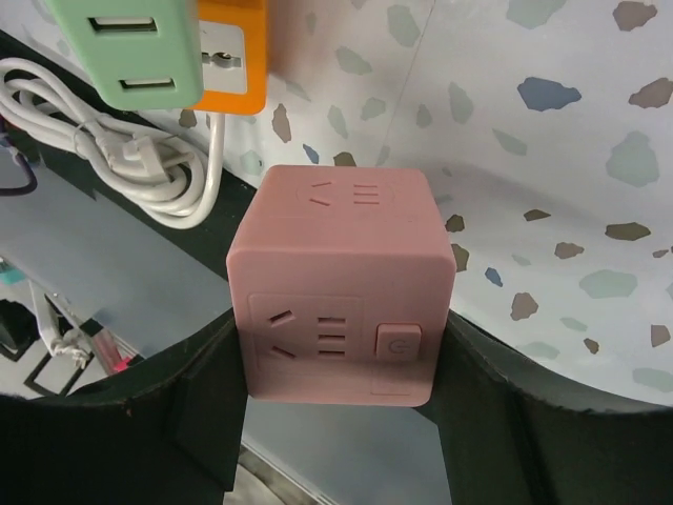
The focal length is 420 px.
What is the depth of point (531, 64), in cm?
13.7
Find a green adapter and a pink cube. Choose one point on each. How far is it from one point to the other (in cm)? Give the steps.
Green adapter: at (131, 47), depth ≈ 9.0 cm
Pink cube: at (342, 289), depth ≈ 10.8 cm
Gap across the image ≈ 7.1 cm
Depth gap = 10.8 - 9.0 = 1.8 cm
Distance = √(gap across the image² + depth gap²) = √(7.1² + 1.8²) = 7.3 cm
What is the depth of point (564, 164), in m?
0.152
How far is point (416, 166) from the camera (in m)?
0.186
